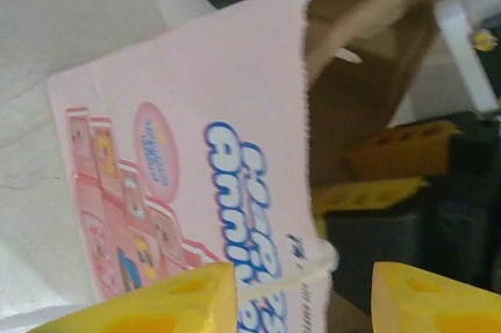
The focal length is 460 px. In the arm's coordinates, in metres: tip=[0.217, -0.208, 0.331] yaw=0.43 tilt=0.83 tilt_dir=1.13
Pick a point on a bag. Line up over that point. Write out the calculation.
Bag: at (184, 130)
Spot straight below the gripper: (30, 179)
Offset right in the image ≈ 0.020 m
Offset up in the image ≈ 0.034 m
Image right, in the arm's axes = (cos(yaw), sin(yaw)) = (cos(0.43), sin(0.43)) = (0.909, 0.417)
Image up, in the arm's axes = (-sin(yaw), cos(yaw)) = (-0.417, 0.909)
Move = offset right × image right + offset up × image up = 0.020 × (0.909, 0.417) + 0.034 × (-0.417, 0.909) = (0.004, 0.039) m
Target = tip + move = (0.217, -0.208) + (0.004, 0.039) = (0.221, -0.169) m
Distance to move = √(0.004² + 0.039²) = 0.039 m
Already lined up (within 0.02 m)? 0.039 ≥ 0.02, so no
